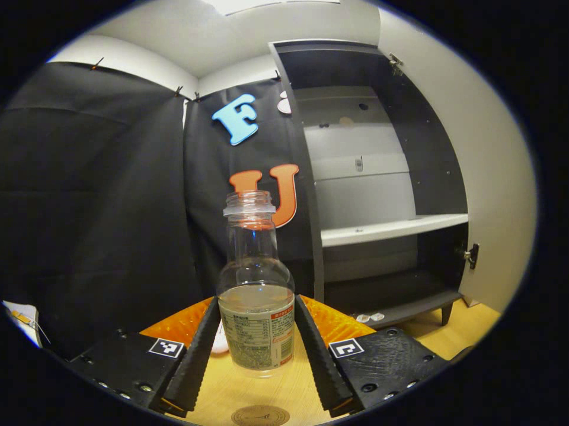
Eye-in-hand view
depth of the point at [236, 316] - 9.1 centimeters
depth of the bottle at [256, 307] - 9.1 centimeters
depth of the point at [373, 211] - 53.2 centimeters
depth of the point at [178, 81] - 126.5 centimeters
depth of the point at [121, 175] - 54.3 centimeters
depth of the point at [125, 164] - 55.8 centimeters
